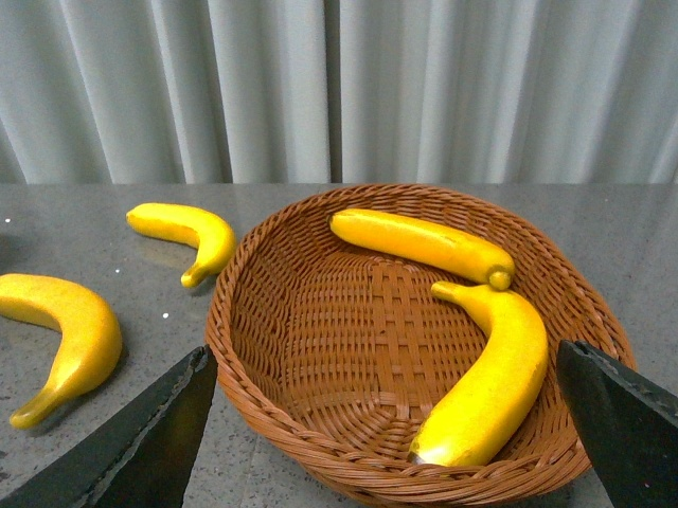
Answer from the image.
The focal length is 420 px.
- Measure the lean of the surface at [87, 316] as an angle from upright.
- 82°.
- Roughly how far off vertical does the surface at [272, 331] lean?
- 44°.
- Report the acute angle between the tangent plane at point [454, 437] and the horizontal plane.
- 3°.
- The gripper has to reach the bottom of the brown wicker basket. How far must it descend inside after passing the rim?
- 5.5 cm.
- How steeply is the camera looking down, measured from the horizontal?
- 30°.
